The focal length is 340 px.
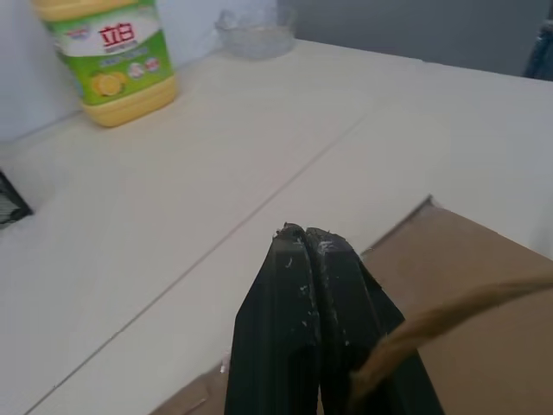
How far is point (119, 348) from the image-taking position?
0.785ft

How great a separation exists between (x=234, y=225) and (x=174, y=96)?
305mm

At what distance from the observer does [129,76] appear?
0.454 m

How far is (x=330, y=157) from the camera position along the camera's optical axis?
38.5 centimetres

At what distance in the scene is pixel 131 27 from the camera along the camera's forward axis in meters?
0.429

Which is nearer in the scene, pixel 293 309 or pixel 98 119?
pixel 293 309

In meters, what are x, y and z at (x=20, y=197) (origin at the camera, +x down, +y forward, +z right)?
(-0.012, 0.341, -0.260)

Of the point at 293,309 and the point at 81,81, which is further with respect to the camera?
the point at 81,81

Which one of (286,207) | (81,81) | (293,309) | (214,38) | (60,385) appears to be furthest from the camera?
(214,38)

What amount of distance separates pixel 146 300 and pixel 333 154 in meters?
0.247

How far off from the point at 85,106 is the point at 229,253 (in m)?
0.325

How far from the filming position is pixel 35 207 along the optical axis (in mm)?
364

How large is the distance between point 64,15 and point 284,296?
0.464 meters

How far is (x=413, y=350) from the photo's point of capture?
0.200ft

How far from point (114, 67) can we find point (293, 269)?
0.468m

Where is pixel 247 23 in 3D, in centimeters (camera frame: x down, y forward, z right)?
(-37.9, 69.1, -5.9)

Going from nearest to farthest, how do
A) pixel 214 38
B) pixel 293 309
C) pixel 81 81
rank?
pixel 293 309, pixel 81 81, pixel 214 38

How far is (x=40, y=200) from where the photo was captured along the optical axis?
37.4cm

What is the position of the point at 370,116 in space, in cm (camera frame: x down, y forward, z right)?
(-12.2, 44.5, 12.3)

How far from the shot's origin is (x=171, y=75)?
504mm

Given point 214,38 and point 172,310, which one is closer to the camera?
point 172,310

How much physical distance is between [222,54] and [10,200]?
461 millimetres

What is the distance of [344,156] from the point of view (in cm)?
38.6
